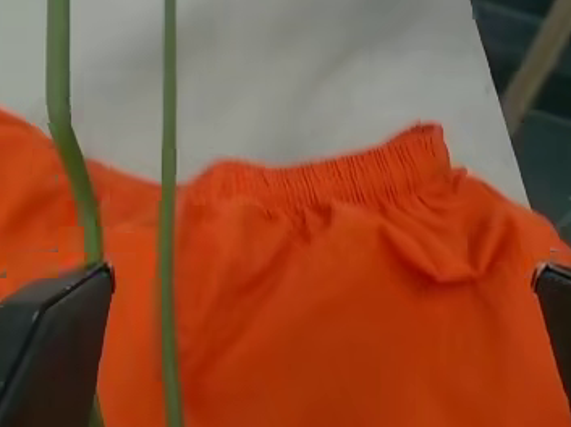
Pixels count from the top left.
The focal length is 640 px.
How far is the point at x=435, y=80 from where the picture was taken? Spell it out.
thirty-seven centimetres
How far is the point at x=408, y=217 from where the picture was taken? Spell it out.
twenty-seven centimetres
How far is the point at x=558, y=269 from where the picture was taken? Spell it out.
ten centimetres
